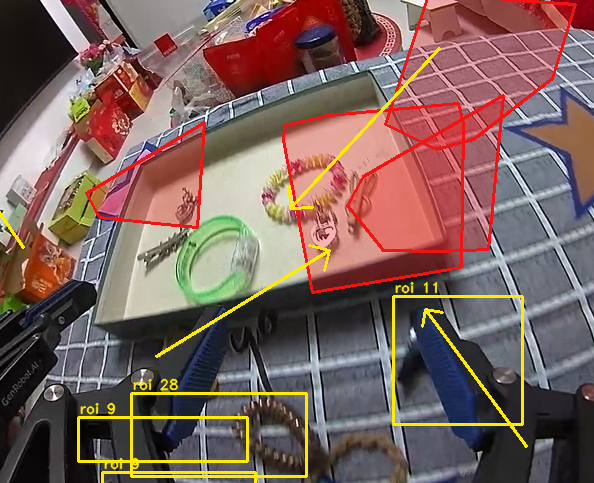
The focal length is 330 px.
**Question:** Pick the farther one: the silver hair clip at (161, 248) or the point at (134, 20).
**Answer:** The point at (134, 20)

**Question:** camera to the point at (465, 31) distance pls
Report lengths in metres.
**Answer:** 1.252 m

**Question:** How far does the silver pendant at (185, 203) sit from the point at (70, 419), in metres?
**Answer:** 0.280 m

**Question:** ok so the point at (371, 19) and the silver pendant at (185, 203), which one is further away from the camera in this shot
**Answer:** The point at (371, 19)

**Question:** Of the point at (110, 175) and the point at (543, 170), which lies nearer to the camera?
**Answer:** The point at (543, 170)

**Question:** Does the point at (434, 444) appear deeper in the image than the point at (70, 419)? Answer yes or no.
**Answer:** Yes

